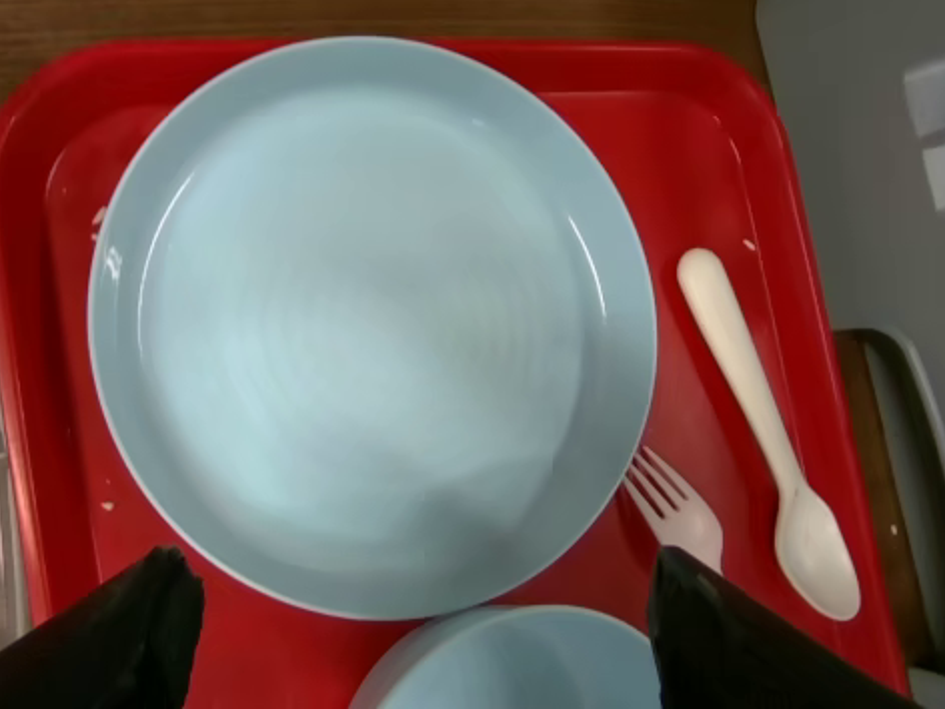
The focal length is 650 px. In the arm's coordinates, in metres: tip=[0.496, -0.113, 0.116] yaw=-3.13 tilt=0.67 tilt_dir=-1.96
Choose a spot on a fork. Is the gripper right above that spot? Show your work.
Fork: at (679, 517)
Where the gripper would land: (313, 508)
Gap right in the image: about 0.135 m
Gap up in the image: about -0.007 m
Image right, in the arm's axes = (cos(yaw), sin(yaw)) = (cos(-3.13), sin(-3.13)) = (-1.000, -0.012)
Image up, in the arm's axes = (-sin(yaw), cos(yaw)) = (0.012, -1.000)
Move = gap right * image right + gap up * image up = 0.135 * (-1.000, -0.012) + (-0.007) * (0.012, -1.000) = (-0.135, 0.005) m
Target = tip + move = (0.496, -0.113) + (-0.135, 0.005) = (0.361, -0.108) m
Distance to move = sqrt((-0.135)^2 + 0.005^2) = 0.135 m
Lined up (within 0.02 m)? 0.135 >= 0.02, so no
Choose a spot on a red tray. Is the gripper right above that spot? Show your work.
Red tray: at (667, 109)
Where the gripper would land: (313, 508)
Gap right in the image: about 0.142 m
Gap up in the image: about 0.159 m
Image right, in the arm's axes = (cos(yaw), sin(yaw)) = (cos(-3.13), sin(-3.13)) = (-1.000, -0.012)
Image up, in the arm's axes = (-sin(yaw), cos(yaw)) = (0.012, -1.000)
Move = gap right * image right + gap up * image up = 0.142 * (-1.000, -0.012) + 0.159 * (0.012, -1.000) = (-0.140, -0.161) m
Target = tip + move = (0.496, -0.113) + (-0.140, -0.161) = (0.356, -0.274) m
Distance to move = sqrt((-0.140)^2 + (-0.161)^2) = 0.213 m
Lined up (within 0.02 m)? 0.213 >= 0.02, so no
